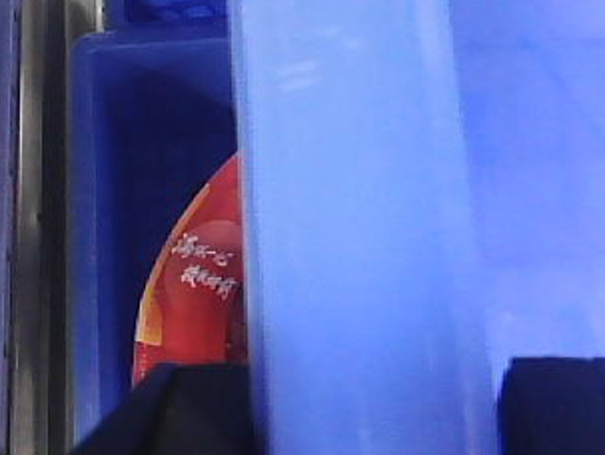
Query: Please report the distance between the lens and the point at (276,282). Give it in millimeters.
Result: The point at (276,282) sits about 92 mm away.
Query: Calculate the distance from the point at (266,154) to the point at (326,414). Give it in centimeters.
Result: Roughly 2.4 cm.
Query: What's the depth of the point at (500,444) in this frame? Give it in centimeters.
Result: 9.1 cm from the camera.
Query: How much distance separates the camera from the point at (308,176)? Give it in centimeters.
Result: That's 9.4 cm.
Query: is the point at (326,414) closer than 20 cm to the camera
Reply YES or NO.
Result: YES.
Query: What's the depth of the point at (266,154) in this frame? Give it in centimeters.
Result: It's 9.4 cm away.
